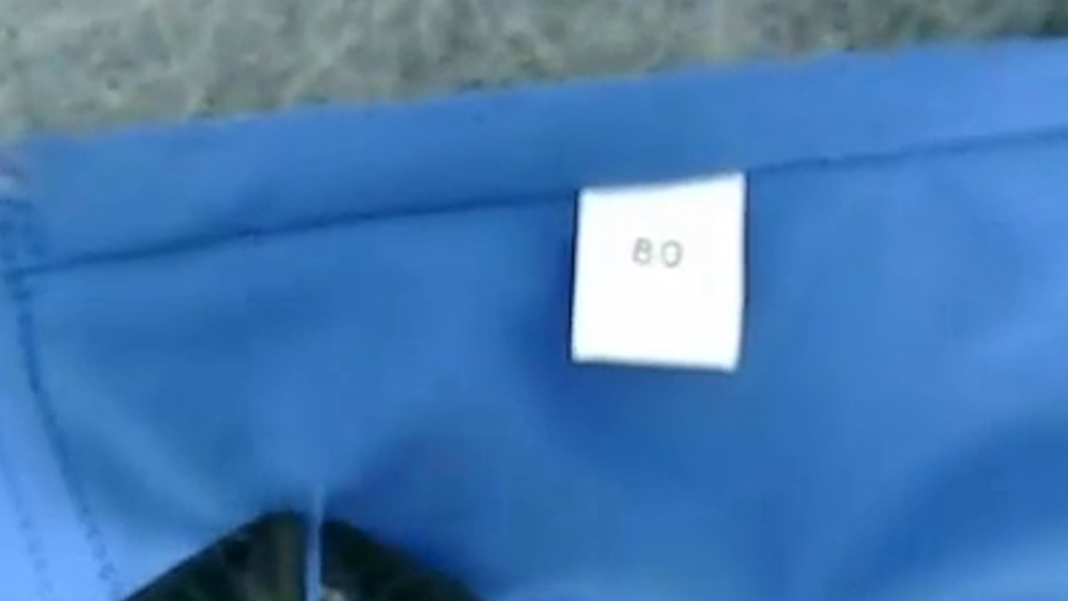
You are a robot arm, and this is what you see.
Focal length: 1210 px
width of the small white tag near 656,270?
0.015 meters
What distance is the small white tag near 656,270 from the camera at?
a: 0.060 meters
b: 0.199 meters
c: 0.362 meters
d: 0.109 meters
d
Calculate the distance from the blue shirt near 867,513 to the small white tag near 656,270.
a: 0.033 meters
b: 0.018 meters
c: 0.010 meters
a
